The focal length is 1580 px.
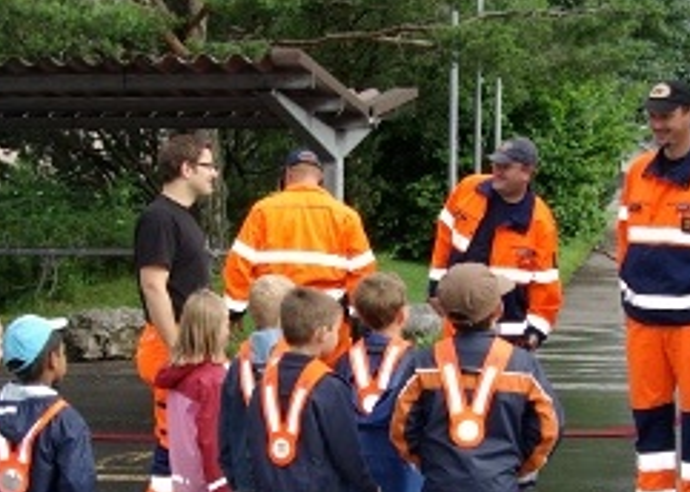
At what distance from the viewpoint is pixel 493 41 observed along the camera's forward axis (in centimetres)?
1804

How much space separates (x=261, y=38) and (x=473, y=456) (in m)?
13.9

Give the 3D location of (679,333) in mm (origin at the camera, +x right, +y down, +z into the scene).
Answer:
(1414, 368, 6665)

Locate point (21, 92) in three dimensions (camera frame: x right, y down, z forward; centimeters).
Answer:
(-207, -97, 1026)

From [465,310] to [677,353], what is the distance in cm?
204

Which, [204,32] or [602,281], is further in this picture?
[602,281]

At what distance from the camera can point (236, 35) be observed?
19.2 m

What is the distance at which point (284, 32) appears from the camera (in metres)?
18.6

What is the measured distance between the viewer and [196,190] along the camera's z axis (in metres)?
6.48

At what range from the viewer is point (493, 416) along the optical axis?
4848mm

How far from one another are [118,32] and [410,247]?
44.4 feet

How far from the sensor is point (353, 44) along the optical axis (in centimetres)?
2048

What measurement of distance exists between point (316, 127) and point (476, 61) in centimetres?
842

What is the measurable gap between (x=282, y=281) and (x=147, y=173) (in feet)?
51.4

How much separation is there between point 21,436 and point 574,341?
1336 cm

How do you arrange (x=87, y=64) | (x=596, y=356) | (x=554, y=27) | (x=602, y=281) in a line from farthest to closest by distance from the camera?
(x=602, y=281) → (x=554, y=27) → (x=596, y=356) → (x=87, y=64)

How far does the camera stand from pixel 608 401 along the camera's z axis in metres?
12.4

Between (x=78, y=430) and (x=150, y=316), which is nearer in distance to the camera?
(x=78, y=430)

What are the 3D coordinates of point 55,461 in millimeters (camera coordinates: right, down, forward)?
(-887, 662, 4824)

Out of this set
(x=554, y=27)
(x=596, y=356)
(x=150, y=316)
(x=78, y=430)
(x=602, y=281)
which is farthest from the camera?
(x=602, y=281)

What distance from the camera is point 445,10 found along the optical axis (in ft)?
65.2

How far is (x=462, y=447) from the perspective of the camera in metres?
4.82

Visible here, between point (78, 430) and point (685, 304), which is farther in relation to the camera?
point (685, 304)
